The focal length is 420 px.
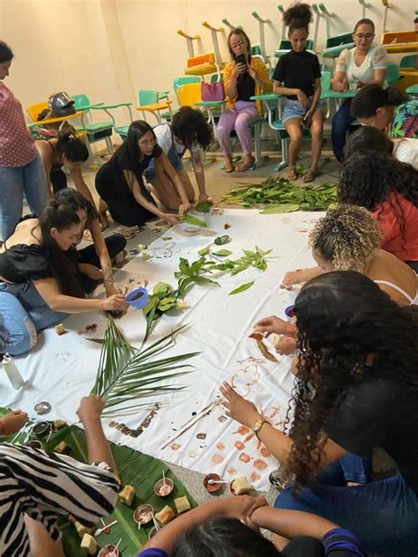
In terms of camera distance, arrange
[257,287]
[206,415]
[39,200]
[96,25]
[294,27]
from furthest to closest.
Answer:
[96,25]
[294,27]
[39,200]
[257,287]
[206,415]

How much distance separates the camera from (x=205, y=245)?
3102 millimetres

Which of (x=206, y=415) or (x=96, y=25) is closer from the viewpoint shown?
(x=206, y=415)

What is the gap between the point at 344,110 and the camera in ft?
13.0

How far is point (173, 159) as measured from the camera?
3.72 m

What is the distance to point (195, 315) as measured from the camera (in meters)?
2.38

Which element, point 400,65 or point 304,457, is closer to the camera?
point 304,457

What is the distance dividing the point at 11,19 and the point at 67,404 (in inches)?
209

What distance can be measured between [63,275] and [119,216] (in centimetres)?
142

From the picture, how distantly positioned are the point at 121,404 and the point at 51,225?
973mm

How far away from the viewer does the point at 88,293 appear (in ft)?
9.01

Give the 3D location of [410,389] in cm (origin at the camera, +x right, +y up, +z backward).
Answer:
(42, -23, -88)

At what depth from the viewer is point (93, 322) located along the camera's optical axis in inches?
96.3

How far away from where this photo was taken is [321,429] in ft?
3.38

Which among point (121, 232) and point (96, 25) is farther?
point (96, 25)

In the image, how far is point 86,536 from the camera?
53.8 inches

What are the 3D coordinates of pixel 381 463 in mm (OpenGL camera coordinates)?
(612, -656, -1496)

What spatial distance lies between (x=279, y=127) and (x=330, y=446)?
373cm

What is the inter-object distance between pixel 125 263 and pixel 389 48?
3342 mm

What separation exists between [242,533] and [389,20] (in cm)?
530

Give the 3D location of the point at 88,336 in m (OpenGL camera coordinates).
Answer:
(-0.67, -0.32, -2.34)

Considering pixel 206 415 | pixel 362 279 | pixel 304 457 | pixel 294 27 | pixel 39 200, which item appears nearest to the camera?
pixel 362 279

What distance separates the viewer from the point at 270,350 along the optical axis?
2035 millimetres
